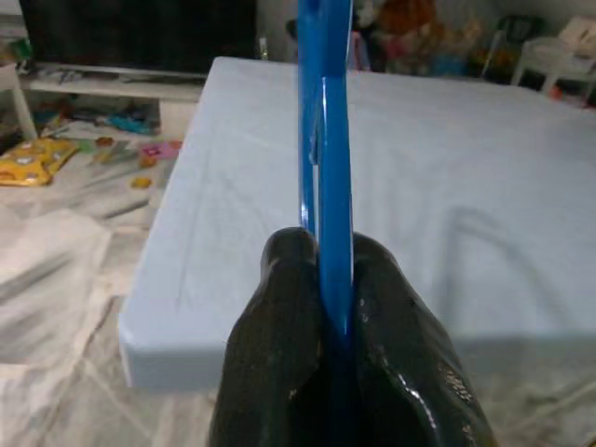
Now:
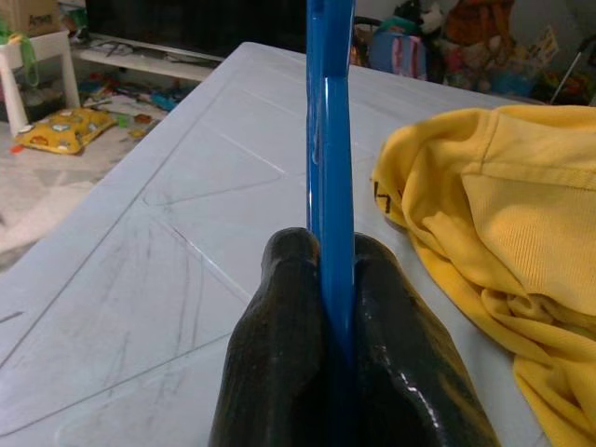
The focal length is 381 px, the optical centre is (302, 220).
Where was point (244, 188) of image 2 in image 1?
[274, 168]
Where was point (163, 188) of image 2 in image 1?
[219, 175]
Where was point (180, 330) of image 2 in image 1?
hidden
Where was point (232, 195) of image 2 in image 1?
[268, 173]
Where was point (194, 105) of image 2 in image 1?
[205, 115]
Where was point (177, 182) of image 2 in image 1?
[226, 170]
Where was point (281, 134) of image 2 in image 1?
[282, 128]
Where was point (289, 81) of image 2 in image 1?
[268, 86]
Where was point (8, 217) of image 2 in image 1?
out of view
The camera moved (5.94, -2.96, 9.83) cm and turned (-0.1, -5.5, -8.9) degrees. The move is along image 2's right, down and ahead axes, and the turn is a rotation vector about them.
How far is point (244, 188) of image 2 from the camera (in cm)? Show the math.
Match in image 1: (274, 168)
Lens distortion: small
Without the rotation = (274, 168) rotated by (0.1, 5.5, 8.9) degrees = (319, 167)
Parallax in x = 319 - 244 = 75 px
Pixels from centre = 319 - 302 = 17 px
Depth = (focal length × move right - pixels from centre × move ahead) / parallax = (381 × 5.94 - 17 × 9.83) / 75 = (2263.14 - 167.11) / 75 = 2096.03 / 75 = 27.9 cm
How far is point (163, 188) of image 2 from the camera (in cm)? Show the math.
Match in image 1: (219, 175)
Lens distortion: small
Without the rotation = (219, 175) rotated by (0.1, 5.5, 8.9) degrees = (264, 166)
Parallax in x = 264 - 163 = 101 px
Pixels from centre = 264 - 302 = -38 px
Depth = (focal length × move right - pixels from centre × move ahead) / parallax = (381 × 5.94 - (-38) × 9.83) / 101 = (2263.14 - (-373.54)) / 101 = 2636.68 / 101 = 26.1 cm
